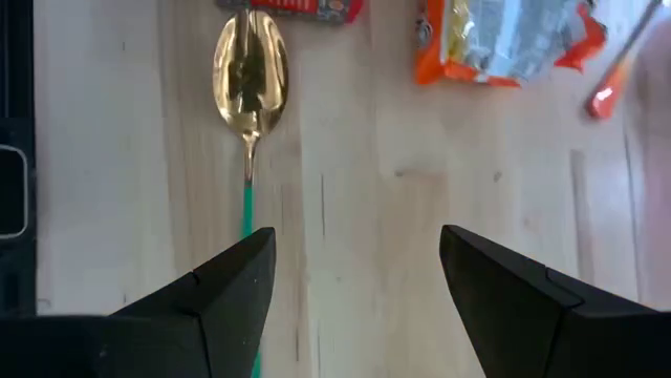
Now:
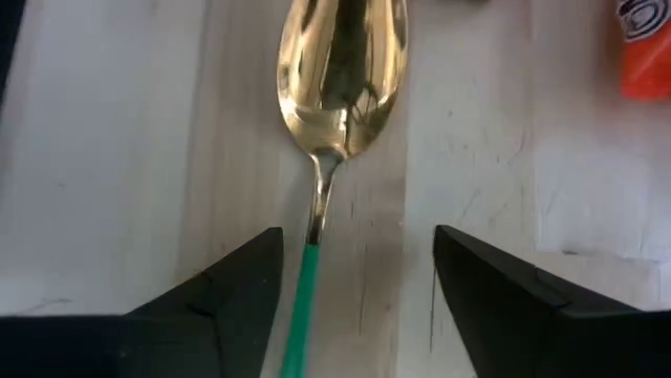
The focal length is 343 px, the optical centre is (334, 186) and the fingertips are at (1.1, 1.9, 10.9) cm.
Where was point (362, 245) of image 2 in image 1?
[278, 185]
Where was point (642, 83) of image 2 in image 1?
[424, 76]
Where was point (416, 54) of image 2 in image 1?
[299, 66]
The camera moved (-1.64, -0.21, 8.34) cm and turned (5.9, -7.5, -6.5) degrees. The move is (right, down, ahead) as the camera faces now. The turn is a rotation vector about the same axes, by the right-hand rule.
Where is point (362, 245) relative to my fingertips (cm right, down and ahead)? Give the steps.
Match in image 1: (278, 185)
Lens distortion: small
Corrected for the turn = (278, 185) rotated by (-5.9, 7.5, 6.5) degrees = (322, 216)
Disparity in x = 322 − 362 = -40 px
Pixels from centre = 322 − 334 = -12 px
Depth = (focal length × move right − pixels from centre × move ahead) ÷ disparity = (343 × (-1.64) − (-12) × 8.34) ÷ (-40) = (-562.52 − (-100.08)) ÷ (-40) = -462.44 ÷ (-40) = 11.6 cm
Right of the camera = (x − centre x) × depth ÷ focal length = (362 − 334) × 11.6 ÷ 343 = 0.9 cm
Down from the camera = (y − centre y) × depth ÷ focal length = (245 − 186) × 11.6 ÷ 343 = 2.0 cm
Offset = (right, down, depth) − fingertips = (0.9, 2.0, 11.6) − (1.1, 1.9, 10.9) = (-0.2, 0.1, 0.7) cm
Would closing now pinch that exact spot? maybe
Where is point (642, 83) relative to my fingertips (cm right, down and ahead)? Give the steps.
Match in image 1: (424, 76)
Lens distortion: small
Corrected for the turn = (424, 76) rotated by (-5.9, 7.5, 6.5) degrees = (481, 123)
Disparity in x = 481 − 642 = -161 px
Pixels from centre = 481 − 334 = 147 px
Depth = (focal length × move right − pixels from centre × move ahead) ÷ disparity = (343 × (-1.64) − 147 × 8.34) ÷ (-161) = (-562.52 − 1225.98) ÷ (-161) = -1788.5 ÷ (-161) = 11.1 cm
Right of the camera = (x − centre x) × depth ÷ focal length = (642 − 334) × 11.1 ÷ 343 = 10.0 cm
Down from the camera = (y − centre y) × depth ÷ focal length = (83 − 186) × 11.1 ÷ 343 = -3.3 cm
Offset = (right, down, depth) − fingertips = (10.0, -3.3, 11.1) − (1.1, 1.9, 10.9) = (8.9, -5.2, 0.2) cm
Would closing now pinch that exact spot? no
